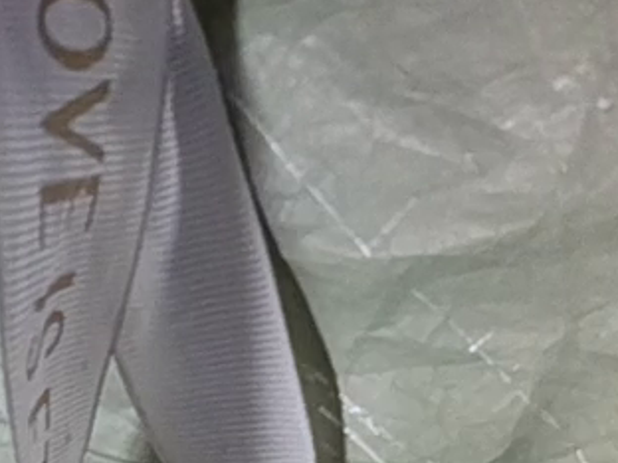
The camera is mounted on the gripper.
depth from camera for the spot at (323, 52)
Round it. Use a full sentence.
The spot at (323, 52) lies at roughly 9cm from the camera.
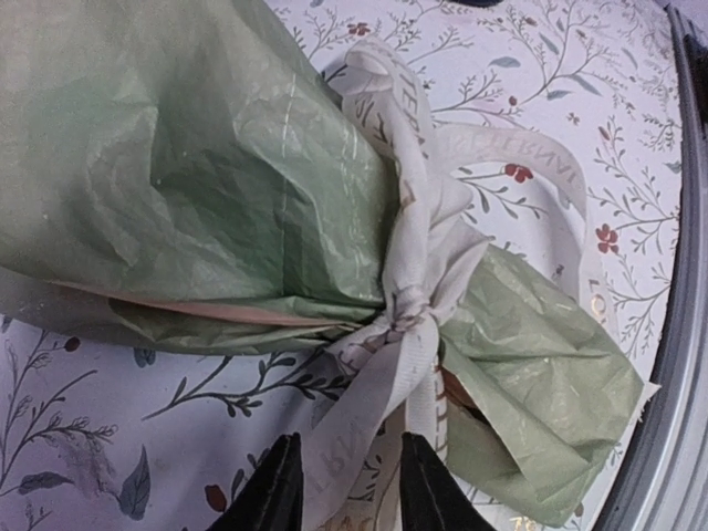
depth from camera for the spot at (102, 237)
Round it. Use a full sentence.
The spot at (102, 237) lies at roughly 8cm from the camera.
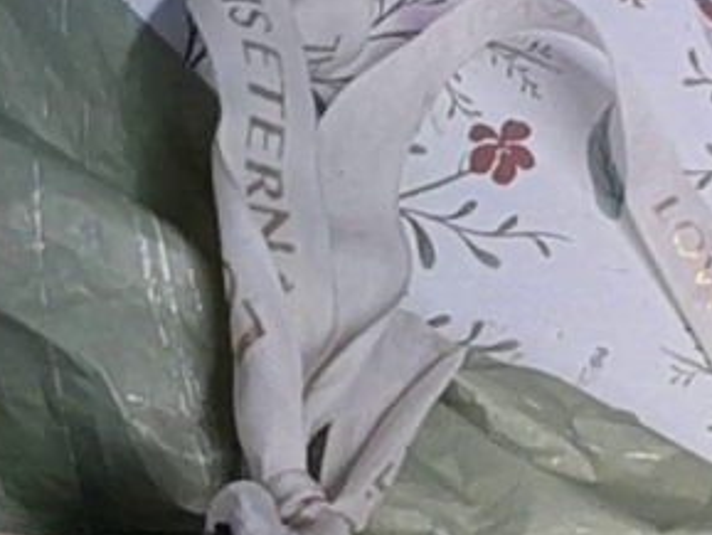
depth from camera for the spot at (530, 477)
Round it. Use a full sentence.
The spot at (530, 477) lies at roughly 14cm from the camera.
